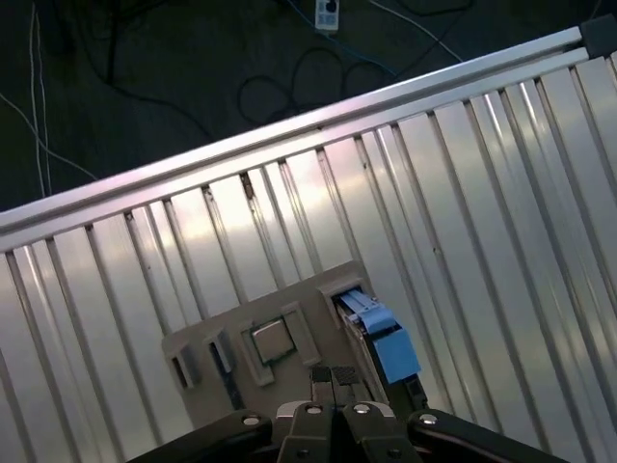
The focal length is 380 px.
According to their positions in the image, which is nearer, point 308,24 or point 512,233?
point 512,233

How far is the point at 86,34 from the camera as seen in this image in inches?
47.46

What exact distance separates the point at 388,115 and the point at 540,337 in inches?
10.71

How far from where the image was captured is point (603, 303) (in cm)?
38.7

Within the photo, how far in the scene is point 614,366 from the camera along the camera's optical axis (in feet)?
1.266

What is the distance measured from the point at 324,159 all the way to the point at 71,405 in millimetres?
344

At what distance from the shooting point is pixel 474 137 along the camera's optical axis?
0.389 m

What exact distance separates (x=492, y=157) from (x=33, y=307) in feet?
1.572

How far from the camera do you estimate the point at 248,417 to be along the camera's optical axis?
0.372 ft

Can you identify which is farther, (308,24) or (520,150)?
(308,24)

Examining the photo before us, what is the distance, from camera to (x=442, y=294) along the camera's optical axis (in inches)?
15.04

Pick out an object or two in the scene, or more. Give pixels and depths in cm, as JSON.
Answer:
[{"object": "processor chip", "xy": [271, 340], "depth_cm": 35.7}]

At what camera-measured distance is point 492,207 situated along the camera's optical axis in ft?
1.269

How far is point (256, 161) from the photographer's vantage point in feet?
1.243

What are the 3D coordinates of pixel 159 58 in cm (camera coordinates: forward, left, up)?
(121.2, 47.2, 57.2)

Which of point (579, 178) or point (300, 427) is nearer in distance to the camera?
point (300, 427)

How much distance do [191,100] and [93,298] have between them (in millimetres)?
990

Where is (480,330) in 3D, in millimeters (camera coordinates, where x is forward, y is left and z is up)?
(382, -174, -94)
